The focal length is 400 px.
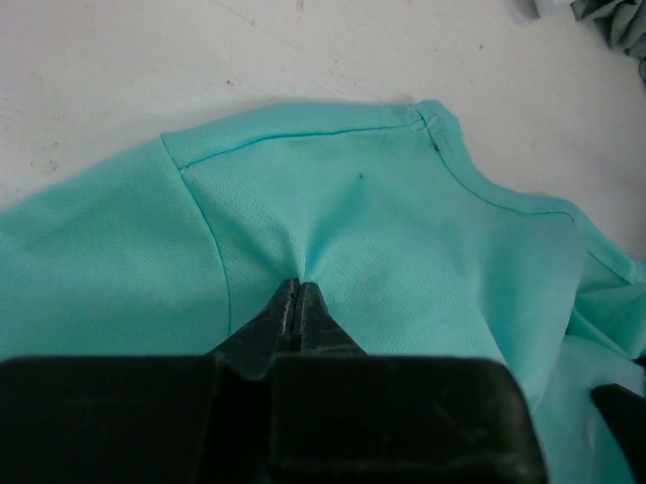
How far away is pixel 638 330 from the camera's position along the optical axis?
0.715ft

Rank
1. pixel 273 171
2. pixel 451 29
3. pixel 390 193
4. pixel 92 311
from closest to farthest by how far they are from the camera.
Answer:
pixel 92 311 < pixel 273 171 < pixel 390 193 < pixel 451 29

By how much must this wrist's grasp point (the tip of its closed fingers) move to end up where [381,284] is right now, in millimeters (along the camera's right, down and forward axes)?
(31, -1, 8)

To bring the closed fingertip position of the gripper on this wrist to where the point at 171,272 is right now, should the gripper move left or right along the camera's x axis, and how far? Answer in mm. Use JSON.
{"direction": "left", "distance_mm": 49}

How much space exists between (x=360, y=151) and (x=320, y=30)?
0.059 metres

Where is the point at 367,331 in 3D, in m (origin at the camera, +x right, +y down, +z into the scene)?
(0.020, 0.033, 0.151)

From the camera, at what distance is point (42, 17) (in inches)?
5.41

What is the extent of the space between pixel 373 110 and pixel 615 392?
0.581 feet

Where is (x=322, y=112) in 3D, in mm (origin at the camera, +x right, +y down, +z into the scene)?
(3, -60, 179)

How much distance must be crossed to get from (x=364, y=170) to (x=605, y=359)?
0.162 m

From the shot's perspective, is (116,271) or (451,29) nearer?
(116,271)

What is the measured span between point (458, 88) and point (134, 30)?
0.543ft

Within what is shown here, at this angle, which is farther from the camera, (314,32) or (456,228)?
(456,228)

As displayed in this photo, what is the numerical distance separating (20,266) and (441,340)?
154mm

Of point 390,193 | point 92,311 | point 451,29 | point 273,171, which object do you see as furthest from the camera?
point 451,29

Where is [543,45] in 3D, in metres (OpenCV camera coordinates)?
(0.145, -0.128, 0.250)

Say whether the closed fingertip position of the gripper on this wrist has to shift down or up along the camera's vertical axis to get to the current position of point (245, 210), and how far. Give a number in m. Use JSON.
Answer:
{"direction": "up", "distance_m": 0.030}

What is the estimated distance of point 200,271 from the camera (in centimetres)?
15.2

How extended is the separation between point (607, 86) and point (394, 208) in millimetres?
219

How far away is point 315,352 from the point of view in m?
0.082

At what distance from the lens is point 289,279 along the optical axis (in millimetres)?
146

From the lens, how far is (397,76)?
20.2 cm

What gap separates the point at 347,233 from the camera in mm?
164

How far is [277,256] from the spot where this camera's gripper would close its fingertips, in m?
0.016

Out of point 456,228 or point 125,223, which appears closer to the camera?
point 125,223

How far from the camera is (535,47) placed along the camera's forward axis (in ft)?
0.809

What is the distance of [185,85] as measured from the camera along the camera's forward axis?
0.521 ft
